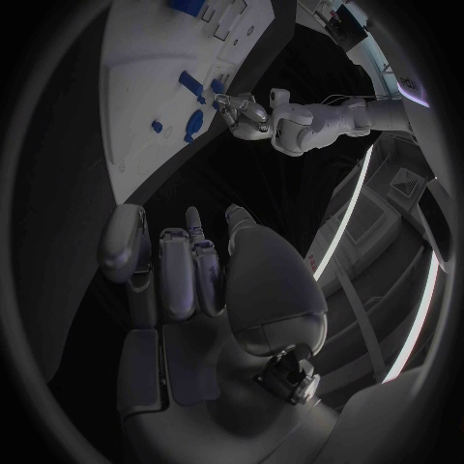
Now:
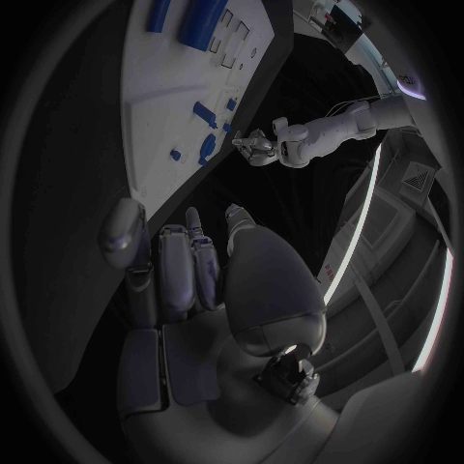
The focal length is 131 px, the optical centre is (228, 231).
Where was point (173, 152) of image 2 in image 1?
[155, 123]
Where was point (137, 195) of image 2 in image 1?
[114, 169]
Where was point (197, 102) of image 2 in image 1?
[184, 72]
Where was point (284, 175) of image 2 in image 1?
[273, 162]
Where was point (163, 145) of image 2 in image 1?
[144, 115]
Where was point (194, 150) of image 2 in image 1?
[180, 125]
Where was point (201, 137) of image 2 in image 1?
[187, 112]
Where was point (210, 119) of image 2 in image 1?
[197, 90]
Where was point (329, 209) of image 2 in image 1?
[316, 201]
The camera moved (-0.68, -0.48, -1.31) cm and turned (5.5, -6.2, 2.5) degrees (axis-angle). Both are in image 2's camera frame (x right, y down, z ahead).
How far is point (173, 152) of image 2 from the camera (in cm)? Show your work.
In image 1: (155, 123)
Lens distortion: too large to triangulate
Depth by eye ~ 18.4 cm
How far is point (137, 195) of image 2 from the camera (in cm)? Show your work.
In image 1: (114, 169)
Lens distortion: too large to triangulate
Depth by eye ~ 17.8 cm
